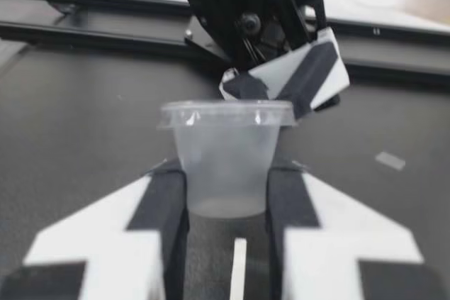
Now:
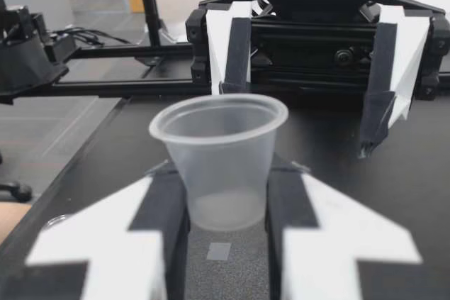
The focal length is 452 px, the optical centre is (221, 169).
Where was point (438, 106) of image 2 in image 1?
[350, 92]
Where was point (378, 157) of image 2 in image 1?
[289, 135]
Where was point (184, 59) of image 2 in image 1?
[103, 11]
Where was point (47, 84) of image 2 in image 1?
out of view
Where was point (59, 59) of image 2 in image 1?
out of view
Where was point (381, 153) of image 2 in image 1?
[292, 131]
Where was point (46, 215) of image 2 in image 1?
out of view
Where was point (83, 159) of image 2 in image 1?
out of view
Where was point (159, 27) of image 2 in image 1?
out of view
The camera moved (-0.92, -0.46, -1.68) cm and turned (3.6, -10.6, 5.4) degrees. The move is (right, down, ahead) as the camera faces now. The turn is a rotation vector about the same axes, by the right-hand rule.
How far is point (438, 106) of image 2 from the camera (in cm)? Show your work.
In image 1: (350, 92)
Lens distortion: small
With the camera's turn undone = (350, 92) rotated by (-3.6, 10.6, -5.4) degrees = (437, 100)
Shift in y = 100 - 106 = -6 px, too small to triangulate
Depth by eye ≈ 57.4 cm
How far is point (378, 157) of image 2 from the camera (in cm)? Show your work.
In image 1: (289, 135)
Lens distortion: small
With the camera's turn undone = (289, 135) rotated by (-3.6, 10.6, -5.4) degrees = (375, 152)
Shift in y = 152 - 157 = -5 px, too small to triangulate
Depth by eye ≈ 49.1 cm
